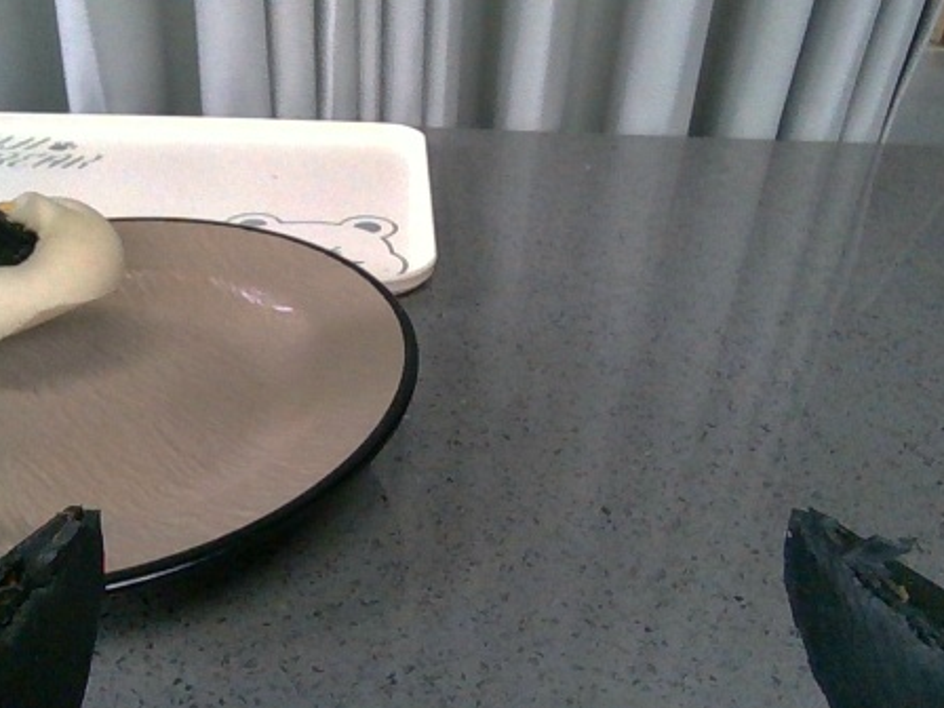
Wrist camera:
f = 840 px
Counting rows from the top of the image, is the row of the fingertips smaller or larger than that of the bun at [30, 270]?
Larger.
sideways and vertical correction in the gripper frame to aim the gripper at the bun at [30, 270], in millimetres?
121 millimetres to the left and 51 millimetres down.
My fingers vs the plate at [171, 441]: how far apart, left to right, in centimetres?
7.4 centimetres to the left.
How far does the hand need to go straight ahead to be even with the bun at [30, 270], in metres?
Approximately 0.184 metres.
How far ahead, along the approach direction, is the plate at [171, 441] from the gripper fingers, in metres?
Approximately 0.160 metres.
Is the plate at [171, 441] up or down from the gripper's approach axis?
Down.
